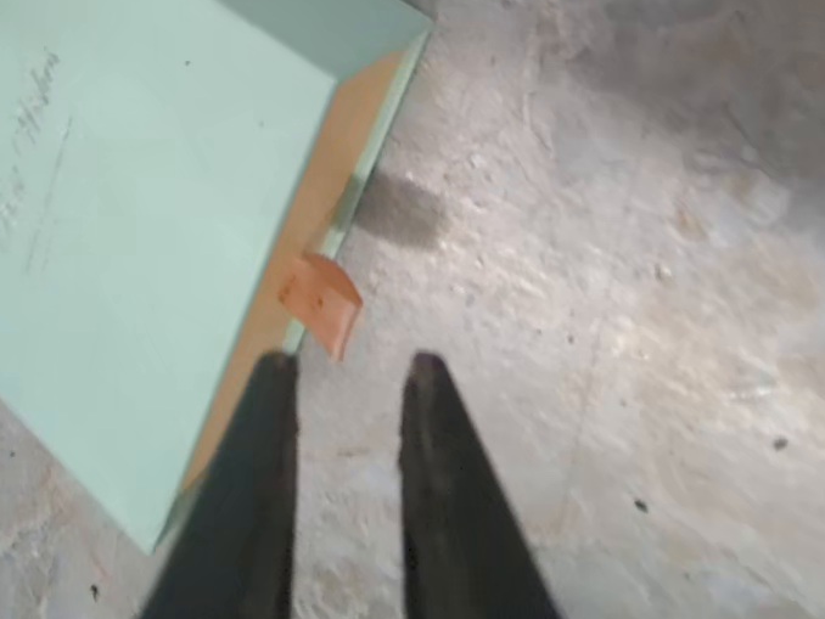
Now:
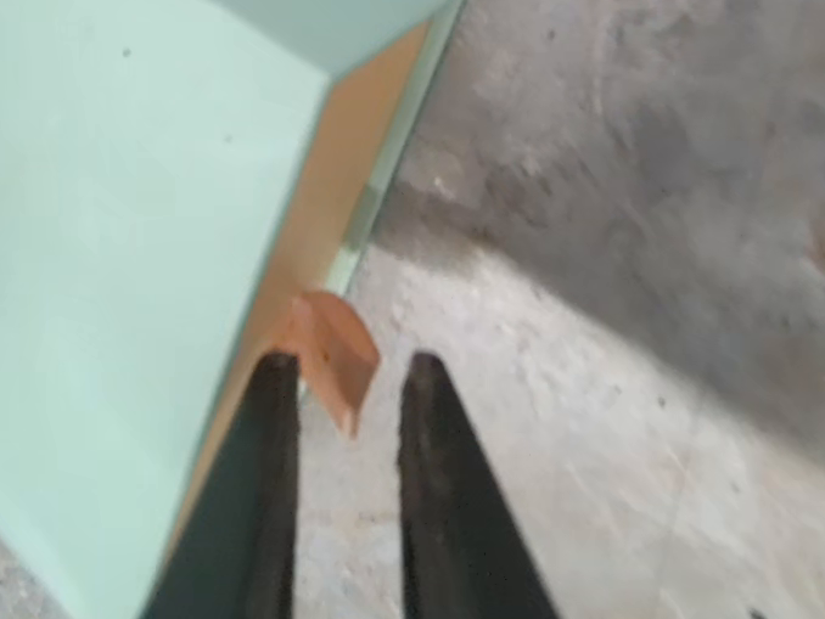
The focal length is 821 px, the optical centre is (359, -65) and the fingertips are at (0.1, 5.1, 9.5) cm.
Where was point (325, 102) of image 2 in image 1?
[332, 100]
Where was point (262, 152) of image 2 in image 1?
[285, 134]
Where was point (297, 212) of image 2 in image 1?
[306, 186]
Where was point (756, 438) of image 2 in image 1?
[637, 363]
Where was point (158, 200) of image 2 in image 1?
[204, 175]
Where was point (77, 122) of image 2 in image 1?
[142, 118]
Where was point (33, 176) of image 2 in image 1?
[103, 157]
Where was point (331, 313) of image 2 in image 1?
[325, 271]
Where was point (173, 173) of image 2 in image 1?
[216, 154]
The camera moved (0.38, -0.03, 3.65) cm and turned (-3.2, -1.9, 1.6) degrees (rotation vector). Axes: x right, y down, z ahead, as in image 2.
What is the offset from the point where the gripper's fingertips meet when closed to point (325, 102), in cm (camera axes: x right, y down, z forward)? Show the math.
Match in image 1: (332, 100)
Lens distortion: small, but non-square pixels can throw off triangulation
Depth: about 8.0 cm
Right of the camera = (x - centre x) * depth / focal length = (325 - 359) * 8.0 / 821 = -0.3 cm
Down from the camera = (y - centre y) * depth / focal length = (102 - (-65)) * 8.0 / 821 = 1.6 cm
From the fingertips = (right, down, depth) - fingertips = (-0.3, 1.6, 8.0) - (0.1, 5.1, 9.5) = (-0.4, -3.5, -1.5) cm
Would closing now pinch that exact spot? no
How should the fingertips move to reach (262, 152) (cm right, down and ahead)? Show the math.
Match in image 1: (285, 134)
Lens distortion: small, but non-square pixels can throw off triangulation
Depth: about 8.4 cm
Right of the camera = (x - centre x) * depth / focal length = (262 - 359) * 8.4 / 821 = -1.0 cm
Down from the camera = (y - centre y) * depth / focal length = (152 - (-65)) * 8.4 / 821 = 2.2 cm
From the fingertips = (right, down, depth) - fingertips = (-1.0, 2.2, 8.4) - (0.1, 5.1, 9.5) = (-1.1, -2.9, -1.1) cm
Would closing now pinch that exact spot? no
